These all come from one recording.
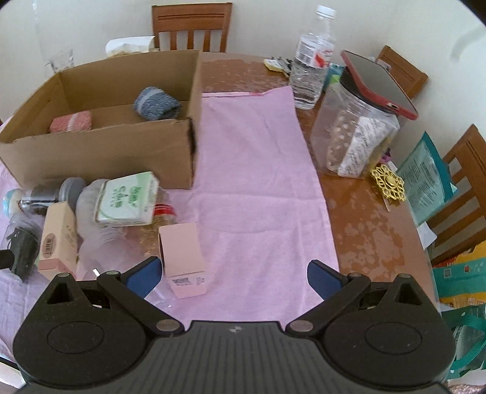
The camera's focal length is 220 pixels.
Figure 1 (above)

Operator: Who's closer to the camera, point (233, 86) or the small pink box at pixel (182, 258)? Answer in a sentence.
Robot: The small pink box at pixel (182, 258) is in front.
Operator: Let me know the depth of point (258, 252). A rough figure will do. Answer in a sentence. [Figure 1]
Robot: It's roughly 23 centimeters from the lens.
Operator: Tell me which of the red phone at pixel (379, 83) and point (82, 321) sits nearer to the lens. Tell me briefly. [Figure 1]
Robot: Point (82, 321), I think.
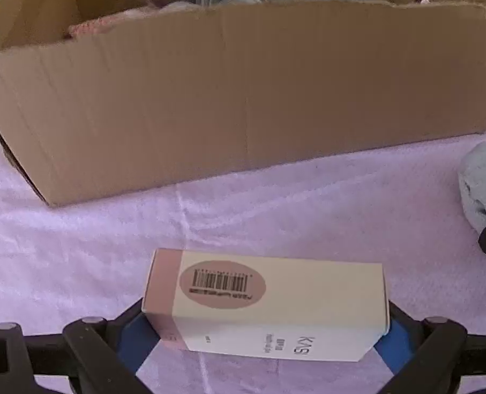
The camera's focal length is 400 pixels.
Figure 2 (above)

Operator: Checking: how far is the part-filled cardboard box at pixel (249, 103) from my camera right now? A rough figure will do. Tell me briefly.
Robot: Close to 17 centimeters.
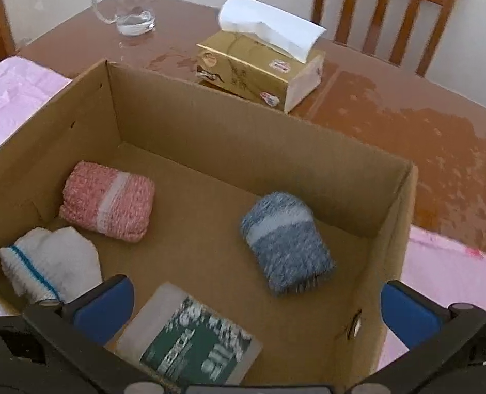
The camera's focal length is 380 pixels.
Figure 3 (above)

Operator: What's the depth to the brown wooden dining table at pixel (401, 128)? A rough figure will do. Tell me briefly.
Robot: Looks like 45 centimeters.
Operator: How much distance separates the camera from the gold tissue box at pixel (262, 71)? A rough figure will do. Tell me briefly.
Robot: Roughly 41 centimeters from the viewpoint.
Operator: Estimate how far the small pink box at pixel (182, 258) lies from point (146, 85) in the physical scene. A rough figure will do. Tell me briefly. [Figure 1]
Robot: About 34 centimeters, straight-line.
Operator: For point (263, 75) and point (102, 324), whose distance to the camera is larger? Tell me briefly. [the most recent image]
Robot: Farther: point (263, 75)
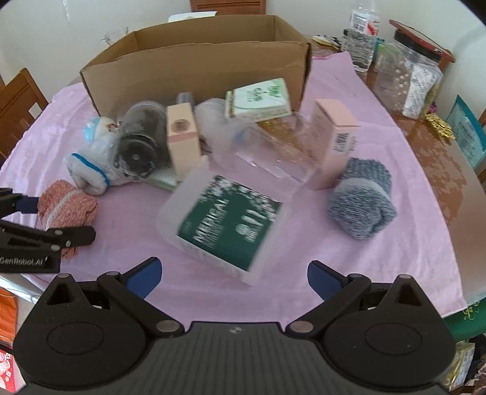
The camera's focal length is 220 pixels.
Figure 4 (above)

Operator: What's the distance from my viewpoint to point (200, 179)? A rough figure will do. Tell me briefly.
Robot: Depth: 17 centimeters.
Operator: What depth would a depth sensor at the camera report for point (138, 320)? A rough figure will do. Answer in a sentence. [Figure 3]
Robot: The depth is 24 centimeters.
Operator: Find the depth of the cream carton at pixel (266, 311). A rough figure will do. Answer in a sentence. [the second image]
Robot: It's 12 centimeters away.
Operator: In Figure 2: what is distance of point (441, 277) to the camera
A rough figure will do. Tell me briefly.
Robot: Depth: 18 centimeters.
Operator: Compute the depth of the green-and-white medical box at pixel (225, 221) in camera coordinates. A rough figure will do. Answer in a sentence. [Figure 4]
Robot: I'd estimate 15 centimeters.
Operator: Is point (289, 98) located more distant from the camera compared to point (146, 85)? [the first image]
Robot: yep
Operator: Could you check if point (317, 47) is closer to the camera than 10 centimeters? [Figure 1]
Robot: nope
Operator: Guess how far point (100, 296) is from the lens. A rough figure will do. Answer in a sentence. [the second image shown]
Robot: I'd estimate 18 centimeters.
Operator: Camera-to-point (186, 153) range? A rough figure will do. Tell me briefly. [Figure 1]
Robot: Maybe 22 centimeters.
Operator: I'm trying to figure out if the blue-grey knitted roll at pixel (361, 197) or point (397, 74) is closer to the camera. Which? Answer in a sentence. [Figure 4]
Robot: The nearer one is the blue-grey knitted roll at pixel (361, 197).
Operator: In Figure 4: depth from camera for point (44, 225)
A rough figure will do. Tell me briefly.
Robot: Roughly 16 centimeters.
